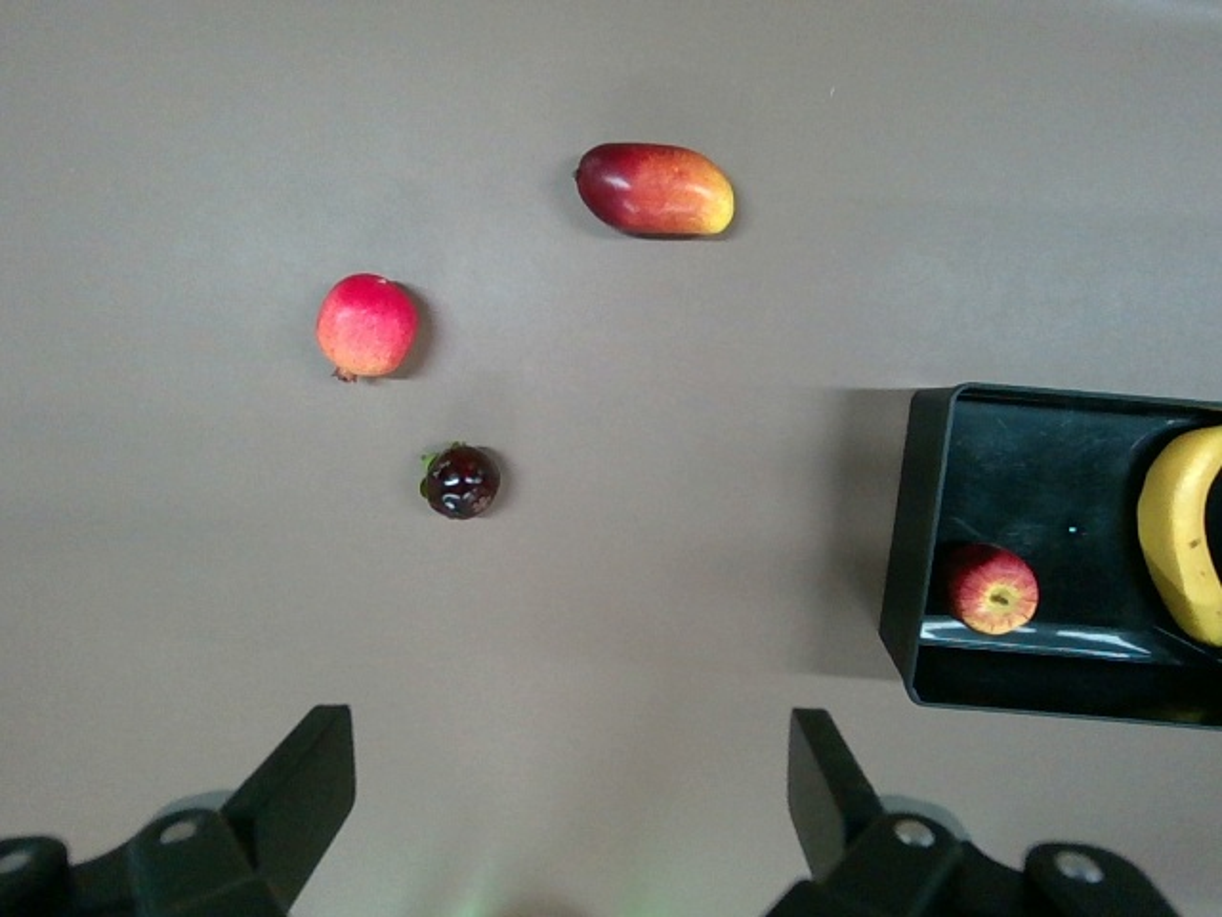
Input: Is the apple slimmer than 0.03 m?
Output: No.
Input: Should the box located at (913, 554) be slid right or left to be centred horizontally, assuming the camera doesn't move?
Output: left
